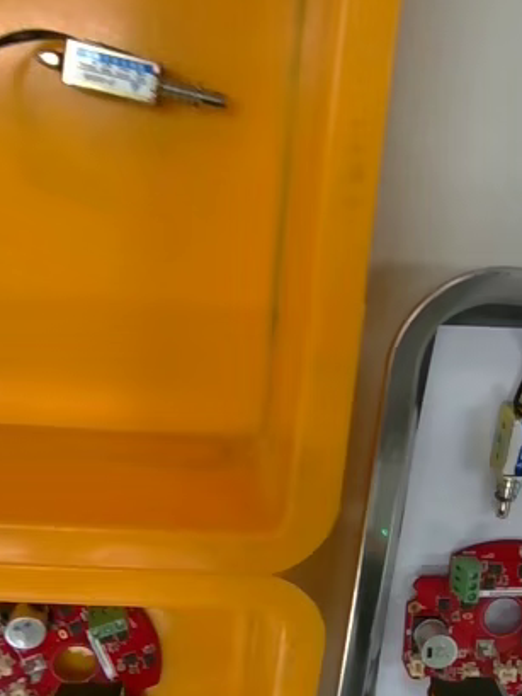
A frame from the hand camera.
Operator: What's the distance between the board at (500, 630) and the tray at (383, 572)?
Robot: ~81 millimeters
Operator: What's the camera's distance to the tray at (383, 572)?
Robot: I'd say 265 millimeters.
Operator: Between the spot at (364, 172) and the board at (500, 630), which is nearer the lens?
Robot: The closer one is the spot at (364, 172).
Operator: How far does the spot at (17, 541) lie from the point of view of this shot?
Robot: I'd estimate 210 millimeters.
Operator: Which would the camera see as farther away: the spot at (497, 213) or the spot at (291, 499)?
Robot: the spot at (497, 213)
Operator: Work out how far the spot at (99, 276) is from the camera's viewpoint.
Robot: Around 254 millimeters.
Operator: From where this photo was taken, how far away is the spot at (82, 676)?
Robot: Looks like 299 millimeters.
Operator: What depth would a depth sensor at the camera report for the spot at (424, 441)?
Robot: 277 millimeters from the camera.
